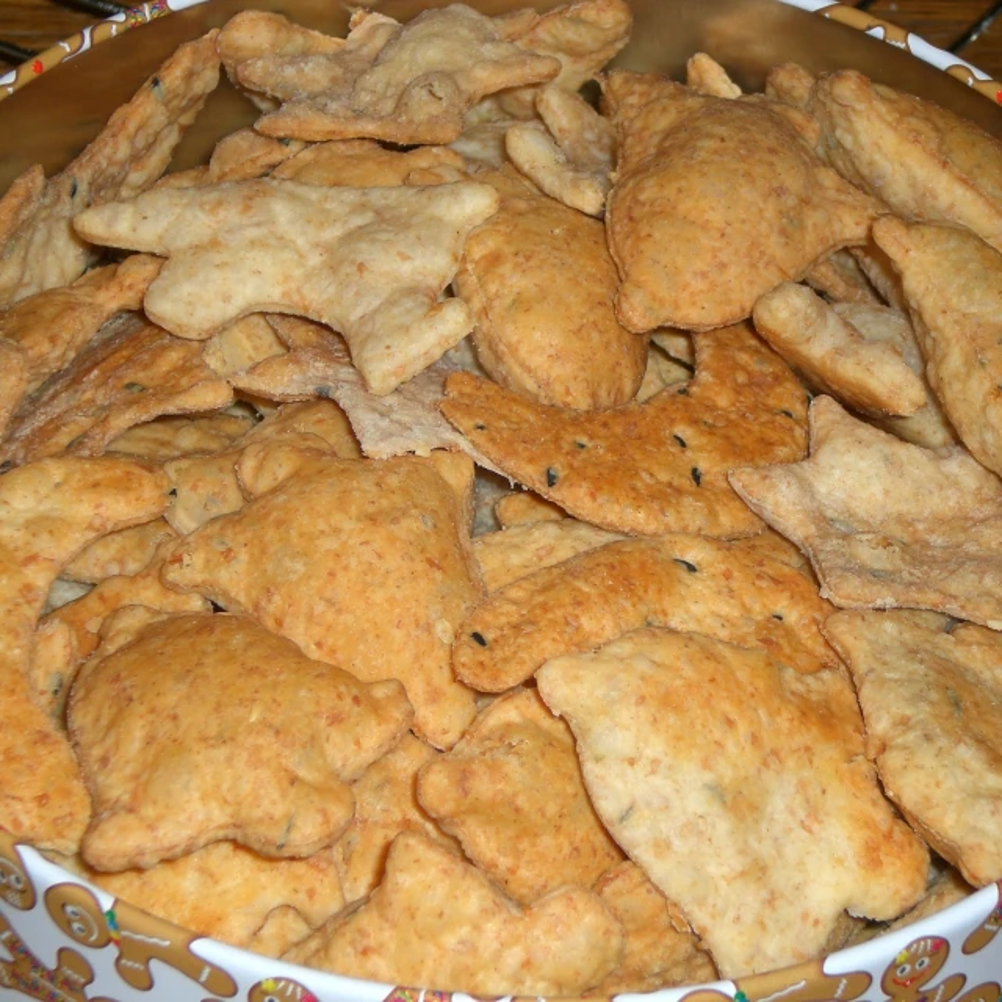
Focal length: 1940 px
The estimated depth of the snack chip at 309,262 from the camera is 0.30 m.
